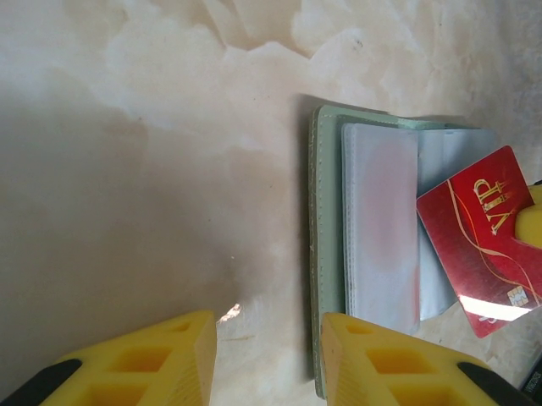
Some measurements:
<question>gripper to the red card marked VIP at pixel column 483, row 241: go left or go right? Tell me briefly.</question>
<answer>Right, that's it.</answer>
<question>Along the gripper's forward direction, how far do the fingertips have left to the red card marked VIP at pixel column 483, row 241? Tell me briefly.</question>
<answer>0.068m from the fingertips.</answer>
